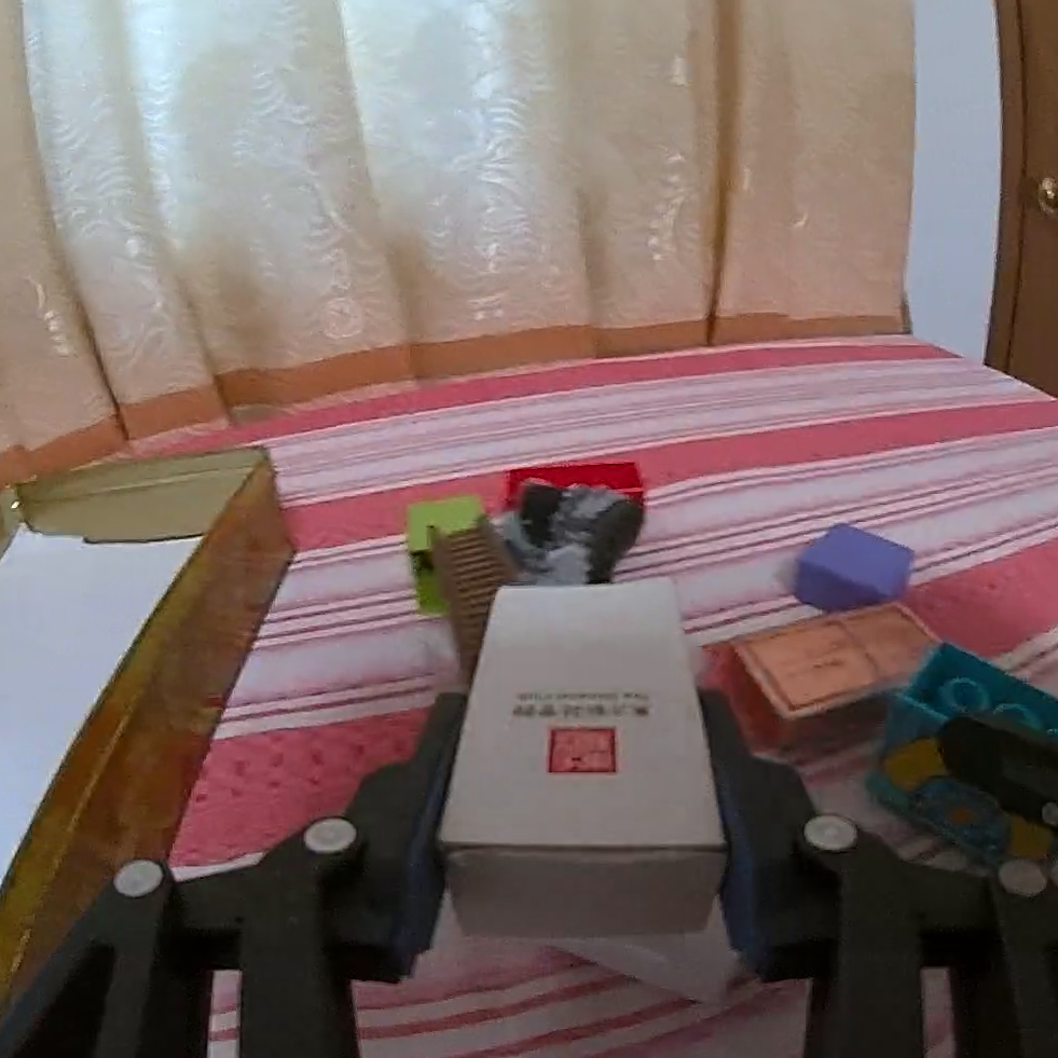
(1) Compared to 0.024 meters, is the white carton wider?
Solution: yep
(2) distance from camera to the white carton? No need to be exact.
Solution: approximately 0.10 meters
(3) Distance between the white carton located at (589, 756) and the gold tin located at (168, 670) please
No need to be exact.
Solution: approximately 0.15 meters
